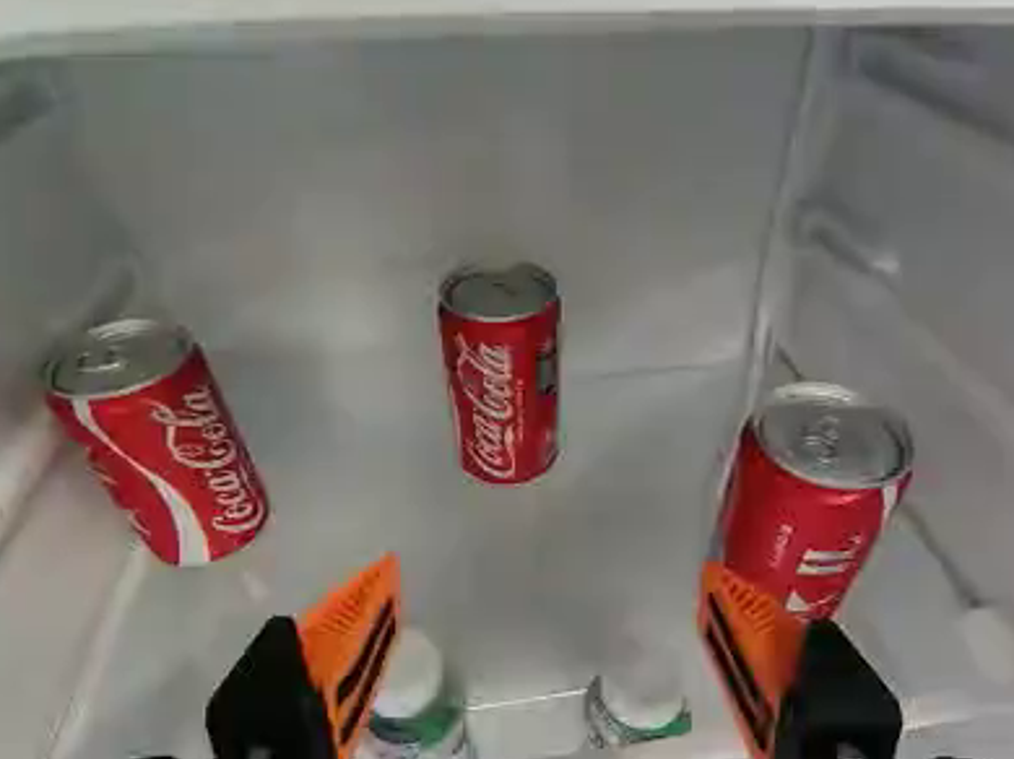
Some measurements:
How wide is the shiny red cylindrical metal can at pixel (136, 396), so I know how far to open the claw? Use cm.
5.6cm

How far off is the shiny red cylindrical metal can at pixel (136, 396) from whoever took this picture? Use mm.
234mm

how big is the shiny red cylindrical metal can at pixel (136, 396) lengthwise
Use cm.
11.1cm

